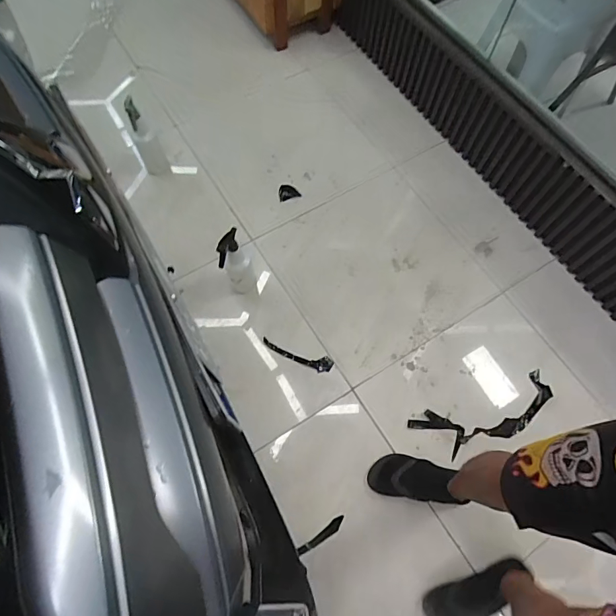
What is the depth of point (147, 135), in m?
1.415
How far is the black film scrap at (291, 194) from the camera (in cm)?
155.0
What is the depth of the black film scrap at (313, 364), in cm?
130.1
